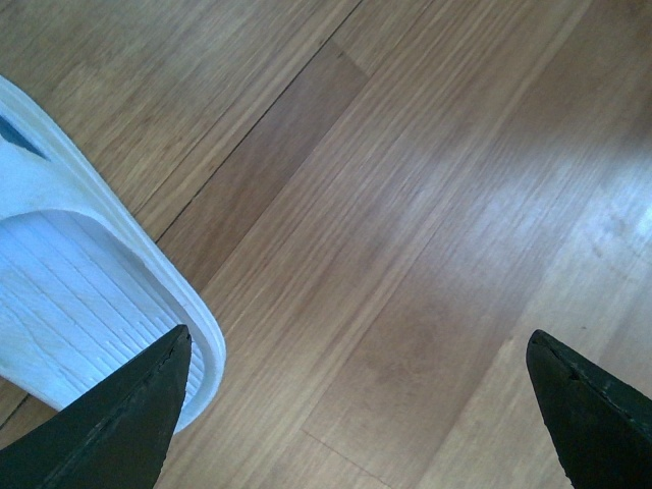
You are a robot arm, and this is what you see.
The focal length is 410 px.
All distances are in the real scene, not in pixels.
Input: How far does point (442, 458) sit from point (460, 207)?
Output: 18.6 cm
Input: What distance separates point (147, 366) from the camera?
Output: 8.0 cm
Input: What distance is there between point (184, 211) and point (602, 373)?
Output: 20.4 cm
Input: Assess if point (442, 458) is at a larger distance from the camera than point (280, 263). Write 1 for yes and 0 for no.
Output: 1
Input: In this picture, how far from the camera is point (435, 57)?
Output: 28.5 cm
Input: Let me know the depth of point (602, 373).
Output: 8.2 cm
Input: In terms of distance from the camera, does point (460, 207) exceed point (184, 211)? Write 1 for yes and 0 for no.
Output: 1
